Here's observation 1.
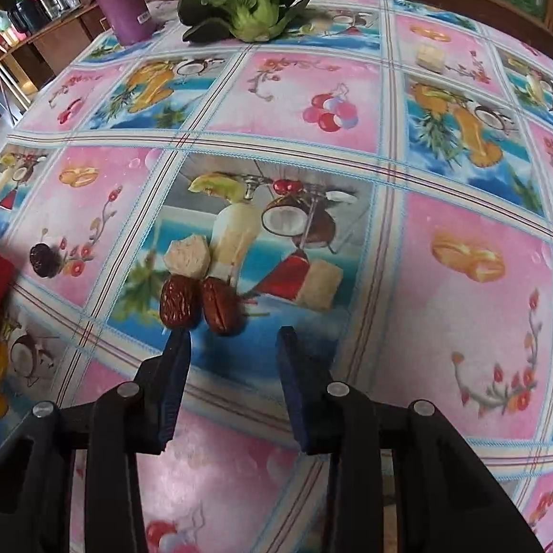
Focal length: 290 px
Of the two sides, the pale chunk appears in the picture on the left.
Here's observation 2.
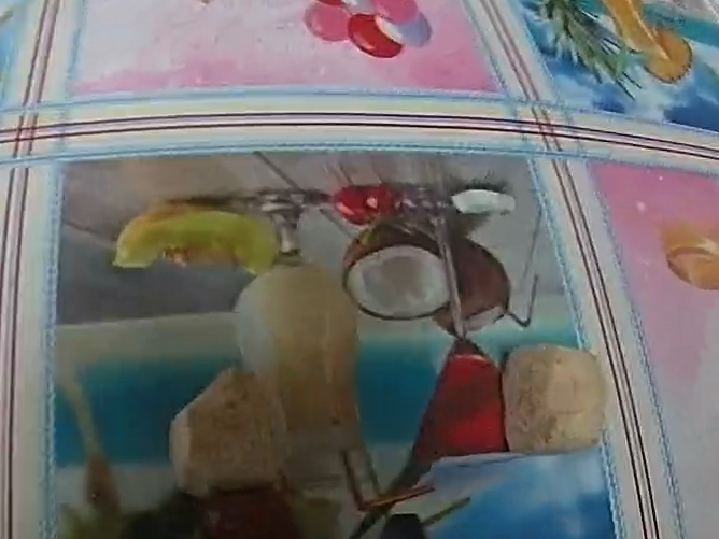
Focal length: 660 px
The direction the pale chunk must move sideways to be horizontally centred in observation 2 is left.
